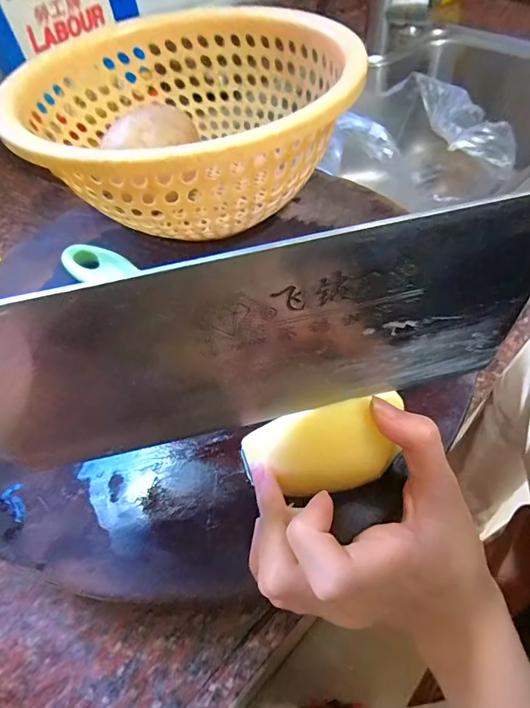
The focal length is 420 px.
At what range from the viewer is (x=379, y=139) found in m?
0.391

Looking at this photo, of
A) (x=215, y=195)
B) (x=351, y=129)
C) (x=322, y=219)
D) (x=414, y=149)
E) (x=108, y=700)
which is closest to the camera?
(x=108, y=700)

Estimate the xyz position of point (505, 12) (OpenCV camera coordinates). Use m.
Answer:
(0.429, -0.606, 0.738)

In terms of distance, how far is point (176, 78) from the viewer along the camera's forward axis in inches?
15.00

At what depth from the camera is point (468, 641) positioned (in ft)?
0.599

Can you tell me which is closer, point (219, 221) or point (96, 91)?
point (219, 221)

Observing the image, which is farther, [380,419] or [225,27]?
[225,27]

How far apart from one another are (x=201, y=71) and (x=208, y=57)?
0.043 feet

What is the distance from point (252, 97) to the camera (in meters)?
0.383

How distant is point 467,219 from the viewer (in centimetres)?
11.8

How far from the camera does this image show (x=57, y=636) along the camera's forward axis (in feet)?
0.699

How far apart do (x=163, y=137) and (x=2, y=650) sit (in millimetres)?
321

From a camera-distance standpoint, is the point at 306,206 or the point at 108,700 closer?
the point at 108,700

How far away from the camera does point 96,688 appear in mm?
199

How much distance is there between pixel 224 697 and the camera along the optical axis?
188mm

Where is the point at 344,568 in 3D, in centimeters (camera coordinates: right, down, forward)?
(2.6, 7.0, 13.3)

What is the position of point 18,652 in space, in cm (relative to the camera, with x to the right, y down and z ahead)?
(-12.3, 15.0, 21.0)

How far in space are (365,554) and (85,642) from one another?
0.533ft

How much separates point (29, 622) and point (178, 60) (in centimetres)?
43.0

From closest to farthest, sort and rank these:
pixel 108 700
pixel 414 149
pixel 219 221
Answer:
pixel 108 700
pixel 219 221
pixel 414 149

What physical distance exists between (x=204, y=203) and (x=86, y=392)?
0.131m

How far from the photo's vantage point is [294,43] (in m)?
0.337

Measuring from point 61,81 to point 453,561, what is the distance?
411 mm
